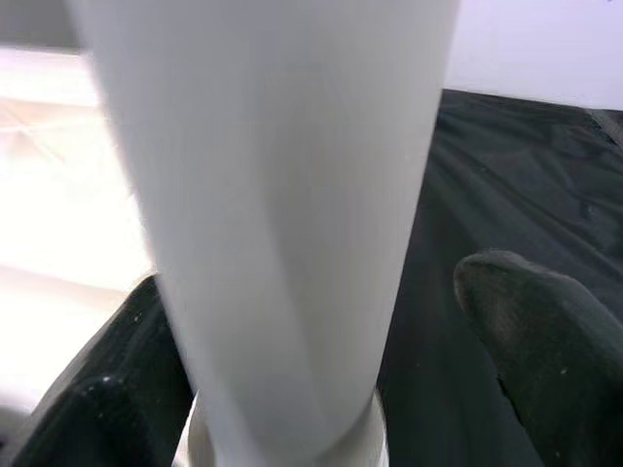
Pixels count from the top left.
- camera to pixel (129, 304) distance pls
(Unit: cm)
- The camera is separated from pixel (129, 304) by 6.9 cm.
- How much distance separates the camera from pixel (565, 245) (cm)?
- Pixel (565, 245) appears at a camera distance of 26.6 cm.
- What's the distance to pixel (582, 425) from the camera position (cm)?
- The distance from the camera to pixel (582, 425) comes out to 6.1 cm.
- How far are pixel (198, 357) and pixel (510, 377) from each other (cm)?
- The segment joining pixel (198, 357) and pixel (510, 377) has a length of 5.8 cm.
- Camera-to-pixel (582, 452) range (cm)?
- Looking through the camera, pixel (582, 452) is about 6.1 cm away.
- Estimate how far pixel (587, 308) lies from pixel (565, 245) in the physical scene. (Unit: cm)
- Straight-line distance, pixel (565, 245) to pixel (587, 308): 23.7 cm.
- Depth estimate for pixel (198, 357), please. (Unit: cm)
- Seen from the camera, pixel (198, 357) lies at a depth of 6.8 cm.
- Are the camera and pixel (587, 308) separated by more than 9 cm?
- No
